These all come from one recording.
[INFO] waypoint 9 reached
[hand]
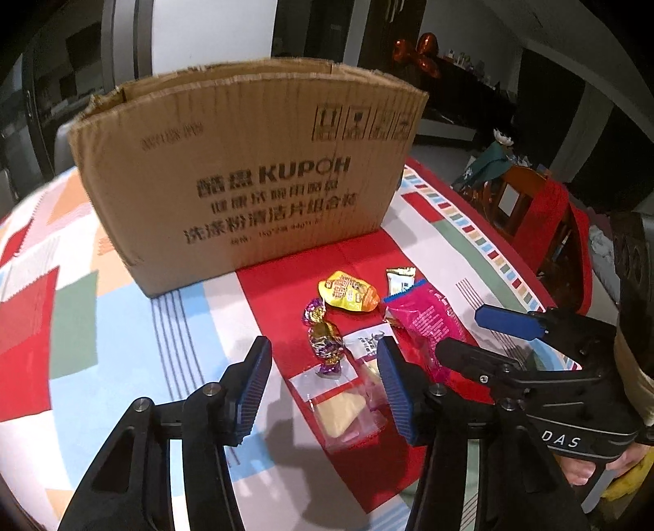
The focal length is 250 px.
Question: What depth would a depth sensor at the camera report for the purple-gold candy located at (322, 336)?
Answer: 15.9 centimeters

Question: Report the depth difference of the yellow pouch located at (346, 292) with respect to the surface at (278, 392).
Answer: 3.4 centimeters

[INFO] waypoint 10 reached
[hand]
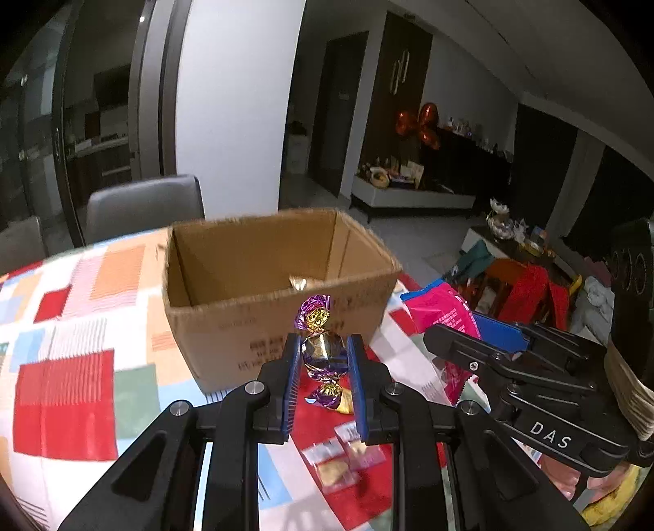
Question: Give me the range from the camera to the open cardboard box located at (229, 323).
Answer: 19.3 centimeters

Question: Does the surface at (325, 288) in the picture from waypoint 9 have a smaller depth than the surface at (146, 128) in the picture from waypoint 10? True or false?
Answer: true

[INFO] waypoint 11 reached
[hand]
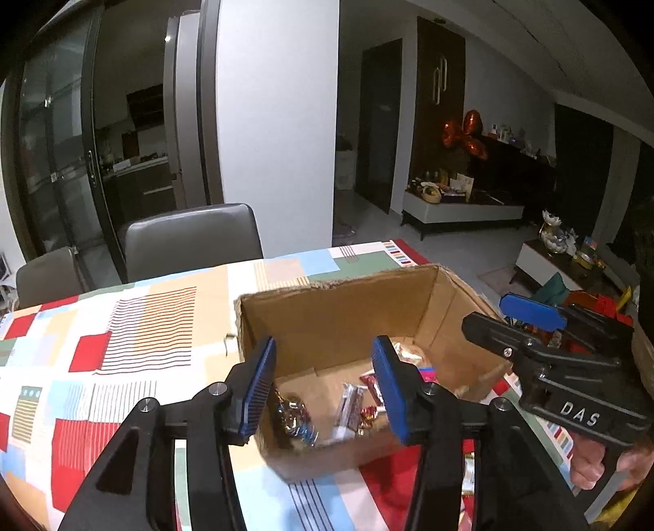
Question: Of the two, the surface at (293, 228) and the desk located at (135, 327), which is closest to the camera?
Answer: the desk located at (135, 327)

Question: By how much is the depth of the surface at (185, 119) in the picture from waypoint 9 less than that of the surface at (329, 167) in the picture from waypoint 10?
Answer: 287.2 centimeters

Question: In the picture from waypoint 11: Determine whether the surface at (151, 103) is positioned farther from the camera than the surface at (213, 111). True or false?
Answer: true

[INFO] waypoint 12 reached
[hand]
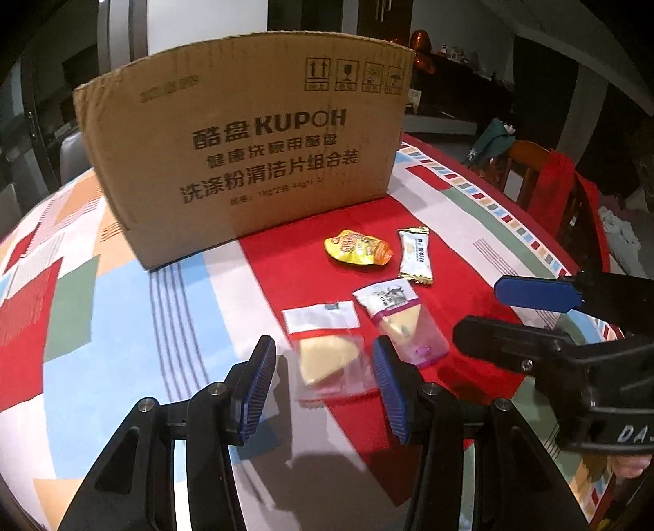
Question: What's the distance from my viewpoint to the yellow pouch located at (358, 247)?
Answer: 16.5 centimeters

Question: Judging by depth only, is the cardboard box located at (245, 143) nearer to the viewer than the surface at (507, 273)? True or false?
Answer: true

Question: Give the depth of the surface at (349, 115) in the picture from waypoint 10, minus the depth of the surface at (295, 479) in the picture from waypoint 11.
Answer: 216.9 centimeters

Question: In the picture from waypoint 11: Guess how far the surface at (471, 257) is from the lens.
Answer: 202.4 centimeters

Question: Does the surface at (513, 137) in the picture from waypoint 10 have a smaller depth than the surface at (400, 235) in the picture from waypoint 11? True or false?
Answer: false

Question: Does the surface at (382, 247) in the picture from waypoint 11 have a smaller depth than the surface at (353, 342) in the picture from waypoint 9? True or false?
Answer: false

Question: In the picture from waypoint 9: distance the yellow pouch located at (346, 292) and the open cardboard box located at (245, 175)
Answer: 10.7 centimeters

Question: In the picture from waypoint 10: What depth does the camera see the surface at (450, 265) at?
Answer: 204.2 centimeters

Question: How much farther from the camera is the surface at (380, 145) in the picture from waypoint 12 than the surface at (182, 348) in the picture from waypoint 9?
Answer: 2.6 centimeters

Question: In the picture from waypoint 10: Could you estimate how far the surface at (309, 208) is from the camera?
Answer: 249.7 centimeters

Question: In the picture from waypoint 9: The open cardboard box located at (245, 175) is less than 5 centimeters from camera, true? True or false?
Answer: false

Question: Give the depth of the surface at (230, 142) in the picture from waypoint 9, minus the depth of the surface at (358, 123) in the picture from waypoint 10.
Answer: -211.5 centimeters

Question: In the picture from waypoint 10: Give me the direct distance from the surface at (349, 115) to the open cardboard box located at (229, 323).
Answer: 285.4 centimeters

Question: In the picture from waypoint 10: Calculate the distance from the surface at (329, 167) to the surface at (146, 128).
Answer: 235.8 centimeters

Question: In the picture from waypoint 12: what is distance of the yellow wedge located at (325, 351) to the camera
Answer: 13.0 centimeters

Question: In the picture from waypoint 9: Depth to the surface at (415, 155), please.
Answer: 216.8 centimeters

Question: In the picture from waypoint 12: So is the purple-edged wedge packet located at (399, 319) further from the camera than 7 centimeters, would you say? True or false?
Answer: true

